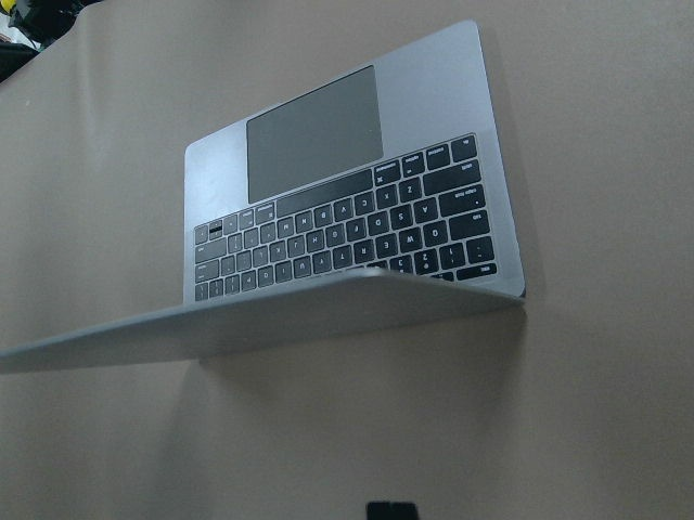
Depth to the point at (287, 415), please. ~39.3 cm
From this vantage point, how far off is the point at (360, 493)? ~35.0 cm
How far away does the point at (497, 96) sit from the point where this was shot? ~35.4 cm
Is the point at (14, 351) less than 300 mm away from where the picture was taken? yes
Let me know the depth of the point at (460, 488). ~31.6 cm
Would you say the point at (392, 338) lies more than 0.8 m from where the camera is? no
